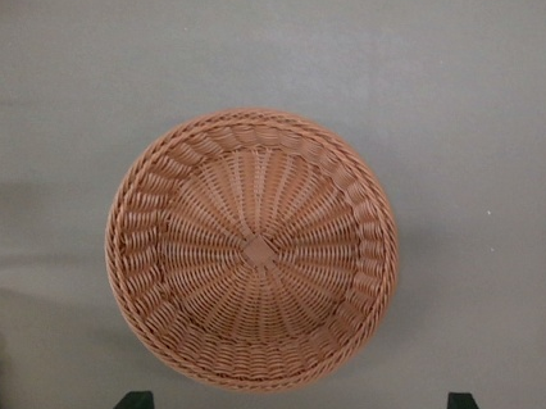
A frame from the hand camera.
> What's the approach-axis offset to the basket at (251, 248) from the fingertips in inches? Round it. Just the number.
15
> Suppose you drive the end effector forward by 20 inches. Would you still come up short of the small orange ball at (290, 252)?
not visible
